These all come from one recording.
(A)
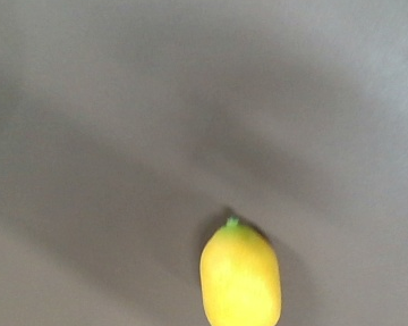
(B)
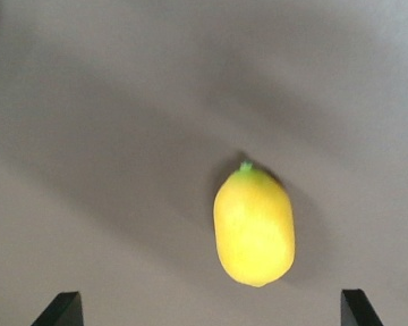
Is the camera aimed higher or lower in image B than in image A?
Lower
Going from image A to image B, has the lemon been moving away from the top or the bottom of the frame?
The bottom
